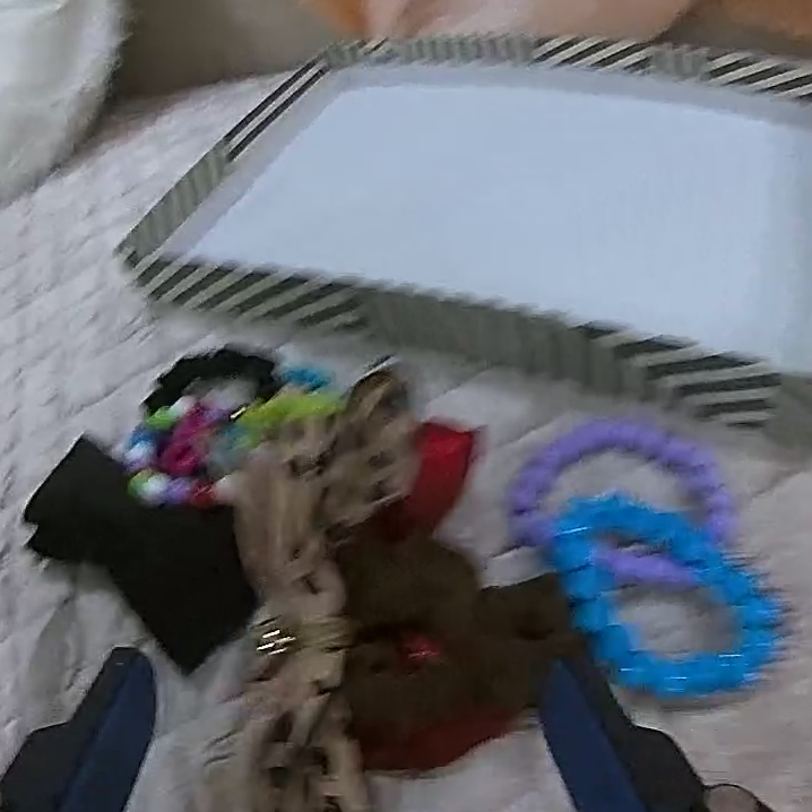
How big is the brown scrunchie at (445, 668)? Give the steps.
Physical span ~ 5.2 cm
Edges: (457, 551), (467, 751)
Apparent span = sqrt((467 - 457)**2 + (751 - 551)**2) = 200 px
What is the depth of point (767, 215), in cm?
25.3
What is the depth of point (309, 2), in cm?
42.7
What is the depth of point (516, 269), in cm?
28.0
